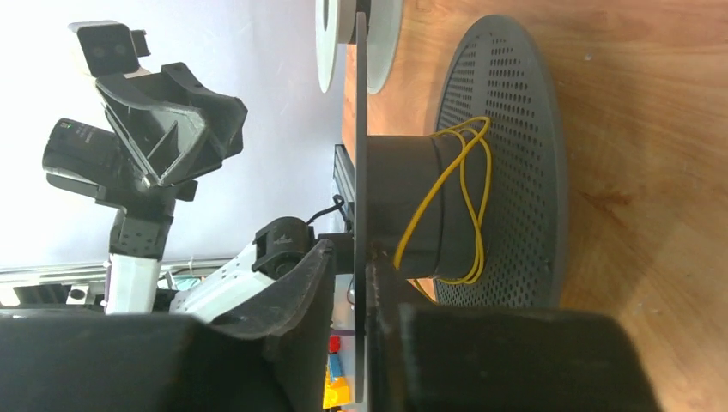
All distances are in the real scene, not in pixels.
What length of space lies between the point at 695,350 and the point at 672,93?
0.082 metres

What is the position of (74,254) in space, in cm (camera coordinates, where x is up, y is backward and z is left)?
(-11.4, -82.1, 64.4)

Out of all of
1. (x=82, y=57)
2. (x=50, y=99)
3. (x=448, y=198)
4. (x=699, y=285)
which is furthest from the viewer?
(x=50, y=99)

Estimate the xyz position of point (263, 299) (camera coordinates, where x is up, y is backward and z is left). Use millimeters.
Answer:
(-22, -86, 23)

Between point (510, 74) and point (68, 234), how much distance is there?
3.126 feet

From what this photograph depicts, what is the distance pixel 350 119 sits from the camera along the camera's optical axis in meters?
0.649

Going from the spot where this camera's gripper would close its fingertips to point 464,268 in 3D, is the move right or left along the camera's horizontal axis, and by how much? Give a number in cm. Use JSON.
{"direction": "right", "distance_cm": 5.8}

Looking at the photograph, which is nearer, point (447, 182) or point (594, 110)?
point (594, 110)

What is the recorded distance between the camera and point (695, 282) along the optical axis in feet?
0.373

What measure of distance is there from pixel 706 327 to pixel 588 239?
0.049 meters

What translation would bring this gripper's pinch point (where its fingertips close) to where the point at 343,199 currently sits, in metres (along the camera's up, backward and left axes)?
(0.026, -0.554, 0.025)

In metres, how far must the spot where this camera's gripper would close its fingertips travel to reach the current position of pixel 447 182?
0.064

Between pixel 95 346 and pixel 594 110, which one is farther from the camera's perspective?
pixel 594 110

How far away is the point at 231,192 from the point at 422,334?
0.828 metres

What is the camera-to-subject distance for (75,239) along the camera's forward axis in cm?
80.1

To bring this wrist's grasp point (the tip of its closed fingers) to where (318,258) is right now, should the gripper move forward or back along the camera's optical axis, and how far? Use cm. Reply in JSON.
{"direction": "back", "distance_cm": 3.1}

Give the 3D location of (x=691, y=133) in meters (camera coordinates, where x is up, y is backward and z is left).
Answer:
(0.022, -0.113, -0.103)

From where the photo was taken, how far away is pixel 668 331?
12.2cm

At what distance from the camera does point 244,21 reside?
2.098 feet

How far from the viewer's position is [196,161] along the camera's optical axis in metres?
0.311

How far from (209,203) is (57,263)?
37.9 centimetres

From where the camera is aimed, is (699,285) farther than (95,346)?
Yes

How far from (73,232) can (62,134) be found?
1.895 feet

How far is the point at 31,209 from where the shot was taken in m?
0.750

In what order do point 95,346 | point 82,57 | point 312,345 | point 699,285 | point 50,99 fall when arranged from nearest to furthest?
point 95,346 < point 312,345 < point 699,285 < point 82,57 < point 50,99

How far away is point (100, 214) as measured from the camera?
78.2cm

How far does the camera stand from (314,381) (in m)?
0.094
